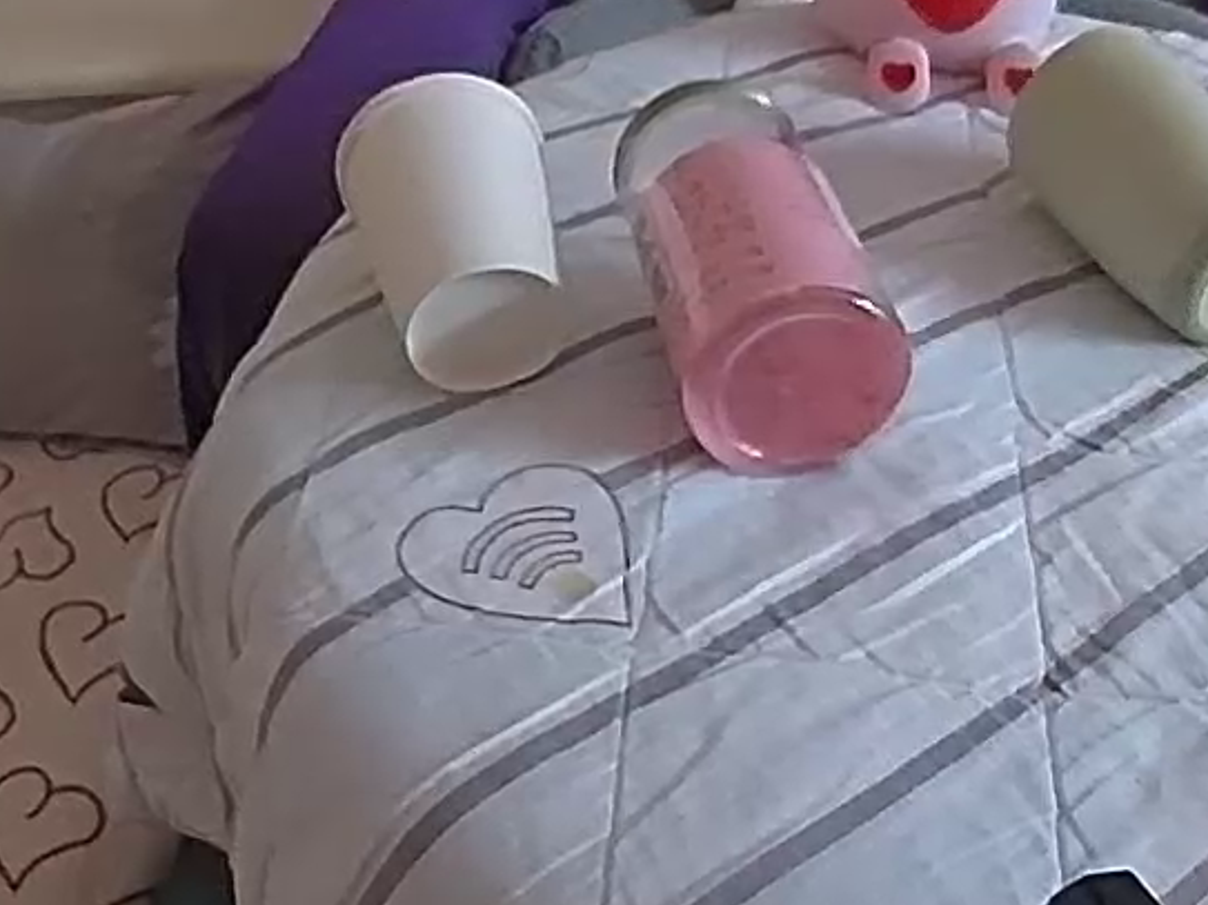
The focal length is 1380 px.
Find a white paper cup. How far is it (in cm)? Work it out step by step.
Pixel: (454, 230)
Opposite edges: (351, 248), (549, 220)
Apparent span = sqrt((549 - 351)**2 + (248 - 220)**2) = 200 px
Physical span ~ 6.6 cm
Depth = focal length * physical span / apparent span = 1380 * 6.6 / 200 = 45.5 cm
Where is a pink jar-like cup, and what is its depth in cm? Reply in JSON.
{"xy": [761, 301], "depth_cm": 36.3}
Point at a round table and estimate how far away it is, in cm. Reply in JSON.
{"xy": [1044, 717], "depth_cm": 32.3}
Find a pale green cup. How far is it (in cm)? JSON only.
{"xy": [1153, 205], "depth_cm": 41.1}
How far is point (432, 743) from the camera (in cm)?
34.3
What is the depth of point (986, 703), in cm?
32.9
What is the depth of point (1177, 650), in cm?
33.1
